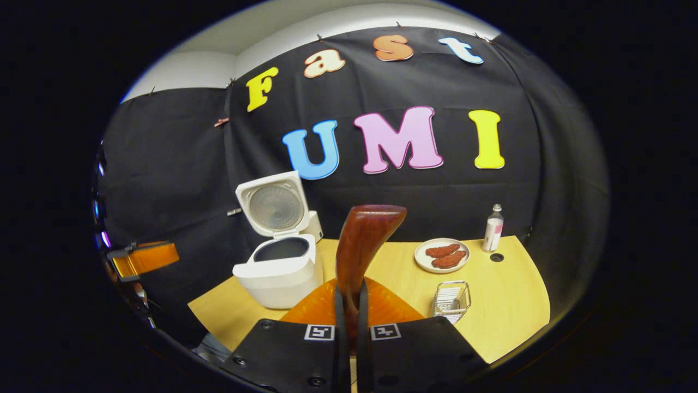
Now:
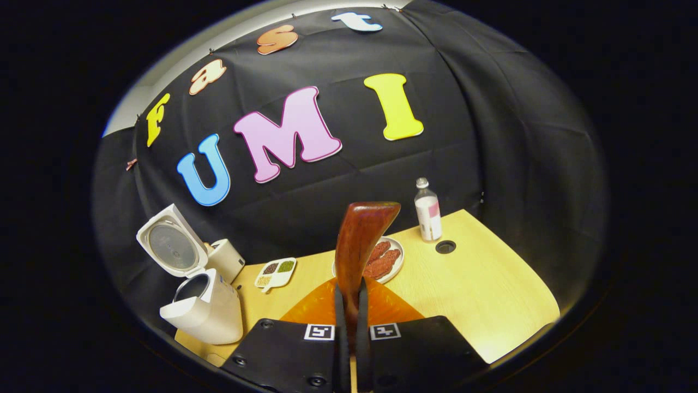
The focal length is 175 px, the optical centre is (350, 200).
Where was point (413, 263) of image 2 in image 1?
[473, 263]
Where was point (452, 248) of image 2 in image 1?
[500, 259]
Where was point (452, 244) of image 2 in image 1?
[501, 257]
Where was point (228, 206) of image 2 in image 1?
[324, 183]
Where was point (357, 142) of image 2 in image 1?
[453, 162]
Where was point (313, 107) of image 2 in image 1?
[427, 125]
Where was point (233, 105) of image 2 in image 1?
[355, 101]
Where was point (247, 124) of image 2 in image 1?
[367, 121]
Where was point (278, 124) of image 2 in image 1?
[396, 130]
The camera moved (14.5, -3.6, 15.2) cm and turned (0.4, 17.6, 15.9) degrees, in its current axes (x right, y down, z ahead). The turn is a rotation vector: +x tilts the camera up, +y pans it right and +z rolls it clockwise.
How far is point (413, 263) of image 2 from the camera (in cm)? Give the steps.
Same point in image 1: (473, 263)
Lens distortion: too large to triangulate
Estimated depth ≈ 38.0 cm
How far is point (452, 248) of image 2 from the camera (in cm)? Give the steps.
Same point in image 1: (500, 259)
Lens distortion: too large to triangulate
Estimated depth ≈ 36.6 cm
